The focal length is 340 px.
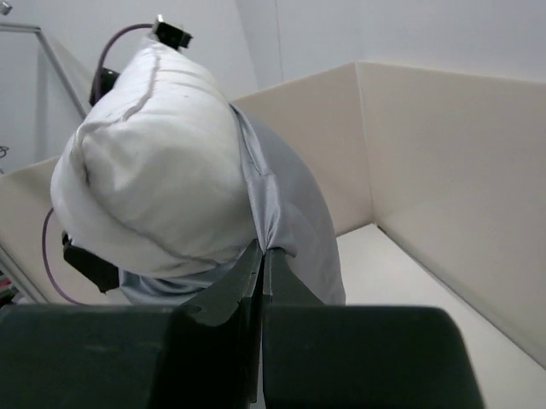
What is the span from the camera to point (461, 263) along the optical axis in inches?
31.46

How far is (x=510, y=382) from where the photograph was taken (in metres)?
0.644

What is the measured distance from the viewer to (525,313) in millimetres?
656

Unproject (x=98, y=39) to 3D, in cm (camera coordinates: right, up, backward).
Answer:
(-89.4, 79.9, -162.6)

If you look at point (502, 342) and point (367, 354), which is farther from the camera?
point (502, 342)

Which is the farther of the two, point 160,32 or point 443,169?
point 443,169

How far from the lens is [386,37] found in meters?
0.763

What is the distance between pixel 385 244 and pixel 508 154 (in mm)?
548

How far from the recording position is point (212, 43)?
1739 millimetres

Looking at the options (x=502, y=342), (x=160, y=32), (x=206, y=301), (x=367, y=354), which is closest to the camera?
(x=367, y=354)

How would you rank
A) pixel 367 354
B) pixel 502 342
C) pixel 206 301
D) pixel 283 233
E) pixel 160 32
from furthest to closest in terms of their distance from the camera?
pixel 502 342, pixel 160 32, pixel 283 233, pixel 206 301, pixel 367 354

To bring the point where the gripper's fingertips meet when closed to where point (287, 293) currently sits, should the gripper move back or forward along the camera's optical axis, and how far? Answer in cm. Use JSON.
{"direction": "back", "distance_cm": 6.5}

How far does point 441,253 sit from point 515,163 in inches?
14.59

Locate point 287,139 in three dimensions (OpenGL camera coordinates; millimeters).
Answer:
(18, 180, -962)

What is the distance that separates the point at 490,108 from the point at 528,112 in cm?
6.9

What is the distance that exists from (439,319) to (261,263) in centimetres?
8.4

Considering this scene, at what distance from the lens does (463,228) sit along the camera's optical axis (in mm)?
742

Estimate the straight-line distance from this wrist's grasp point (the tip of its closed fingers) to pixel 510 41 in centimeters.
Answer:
55.6

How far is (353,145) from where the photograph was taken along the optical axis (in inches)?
40.67

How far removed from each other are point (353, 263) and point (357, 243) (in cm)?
9.8

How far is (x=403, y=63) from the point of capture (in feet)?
2.428

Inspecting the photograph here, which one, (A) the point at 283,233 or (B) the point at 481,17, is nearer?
(A) the point at 283,233

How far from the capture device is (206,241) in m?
0.166

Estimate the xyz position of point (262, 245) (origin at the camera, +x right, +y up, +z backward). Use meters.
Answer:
(-0.007, -0.017, -0.131)

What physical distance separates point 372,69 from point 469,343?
0.693 m

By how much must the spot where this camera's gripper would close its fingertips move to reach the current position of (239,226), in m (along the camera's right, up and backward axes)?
(-0.015, 0.007, -0.020)

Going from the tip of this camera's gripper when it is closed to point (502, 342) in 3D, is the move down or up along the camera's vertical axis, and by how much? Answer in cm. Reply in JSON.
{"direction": "down", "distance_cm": 28.5}
